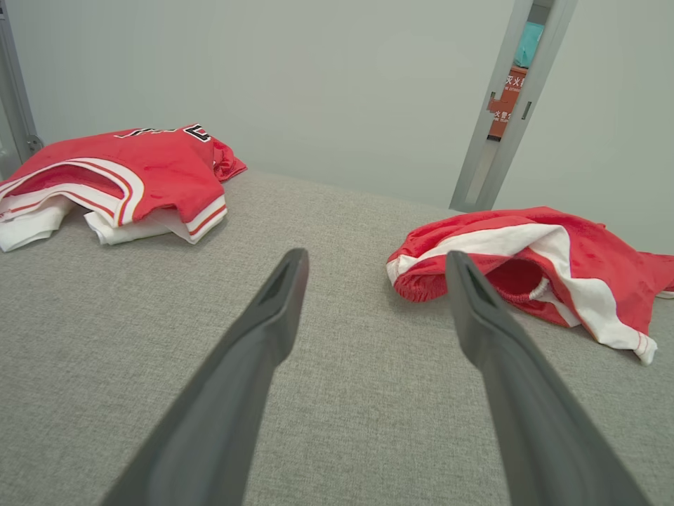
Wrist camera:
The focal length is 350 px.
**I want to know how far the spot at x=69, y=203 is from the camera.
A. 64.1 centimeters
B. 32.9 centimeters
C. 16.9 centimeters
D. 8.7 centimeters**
B.

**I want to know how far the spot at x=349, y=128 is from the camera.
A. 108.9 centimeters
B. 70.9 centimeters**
B.

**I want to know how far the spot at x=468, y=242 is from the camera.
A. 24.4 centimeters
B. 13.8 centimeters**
A.

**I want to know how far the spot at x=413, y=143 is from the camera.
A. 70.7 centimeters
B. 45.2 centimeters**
A.

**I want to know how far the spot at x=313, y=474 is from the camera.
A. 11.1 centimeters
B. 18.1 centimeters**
B.

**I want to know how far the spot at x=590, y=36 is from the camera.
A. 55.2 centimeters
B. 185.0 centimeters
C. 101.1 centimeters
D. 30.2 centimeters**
A.

